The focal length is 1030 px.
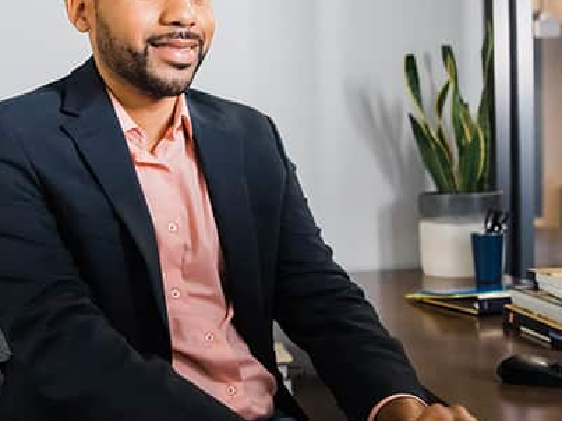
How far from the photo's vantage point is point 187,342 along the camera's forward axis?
5.29 feet

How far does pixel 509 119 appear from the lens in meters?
2.74

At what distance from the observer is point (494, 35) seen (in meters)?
2.72

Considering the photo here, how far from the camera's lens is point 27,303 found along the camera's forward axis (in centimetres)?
138

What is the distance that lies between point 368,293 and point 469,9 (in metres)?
0.90

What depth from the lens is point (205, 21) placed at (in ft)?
5.50

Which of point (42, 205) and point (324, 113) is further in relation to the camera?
point (324, 113)

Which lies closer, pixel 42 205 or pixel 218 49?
pixel 42 205

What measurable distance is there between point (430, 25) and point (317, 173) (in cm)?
51

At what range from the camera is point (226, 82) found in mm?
2707

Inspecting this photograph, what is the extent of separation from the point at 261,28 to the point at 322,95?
24 cm

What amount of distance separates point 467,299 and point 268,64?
934 millimetres

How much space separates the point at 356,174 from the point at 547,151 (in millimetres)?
2068

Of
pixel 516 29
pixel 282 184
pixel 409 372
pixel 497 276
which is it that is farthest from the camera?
pixel 516 29

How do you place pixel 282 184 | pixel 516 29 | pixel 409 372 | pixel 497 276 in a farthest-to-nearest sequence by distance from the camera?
pixel 516 29, pixel 497 276, pixel 282 184, pixel 409 372

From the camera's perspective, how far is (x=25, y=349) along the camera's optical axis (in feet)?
4.41

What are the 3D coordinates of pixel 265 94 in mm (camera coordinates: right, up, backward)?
(-41, 309, -2723)

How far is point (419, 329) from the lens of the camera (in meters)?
1.93

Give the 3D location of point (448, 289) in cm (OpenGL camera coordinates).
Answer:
(38, -18, -234)

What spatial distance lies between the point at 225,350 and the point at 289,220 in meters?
0.25

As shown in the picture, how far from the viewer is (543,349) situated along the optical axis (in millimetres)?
1692

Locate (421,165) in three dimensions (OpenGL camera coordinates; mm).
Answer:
(387, 125, -2814)
